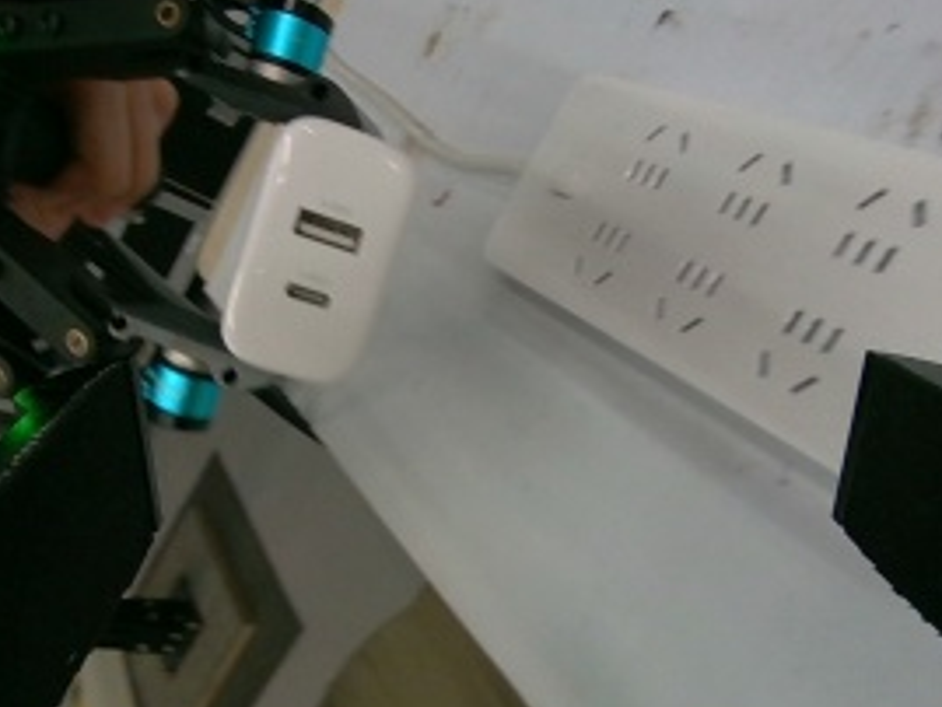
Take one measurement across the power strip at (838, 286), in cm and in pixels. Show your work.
Actual size ~ 9.1 cm
Opposite edges: (802, 453), (870, 145)
Size in pixels = sqrt((870 - 802)**2 + (453 - 145)**2) = 315 px
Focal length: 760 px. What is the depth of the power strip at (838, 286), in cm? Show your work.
Depth = focal length * actual size / size in pixels = 760 * 9.1 / 315 = 22.0 cm
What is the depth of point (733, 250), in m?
0.239
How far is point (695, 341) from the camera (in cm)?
24.1
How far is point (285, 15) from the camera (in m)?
0.148
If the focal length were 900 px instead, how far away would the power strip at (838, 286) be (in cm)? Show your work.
Depth = focal length * actual size / size in pixels = 900 * 9.1 / 315 = 26.0 cm
